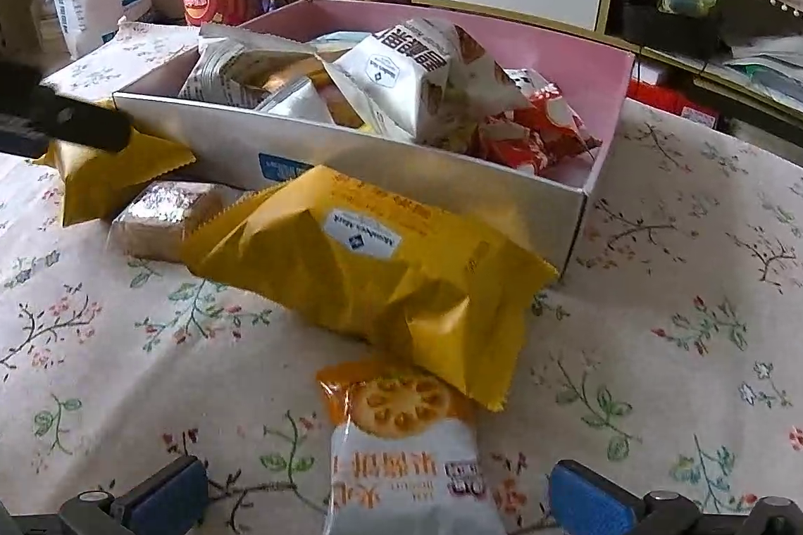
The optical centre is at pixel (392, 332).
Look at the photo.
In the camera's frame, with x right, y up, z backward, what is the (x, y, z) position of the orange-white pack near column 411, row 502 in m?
(0.007, -0.042, -0.131)

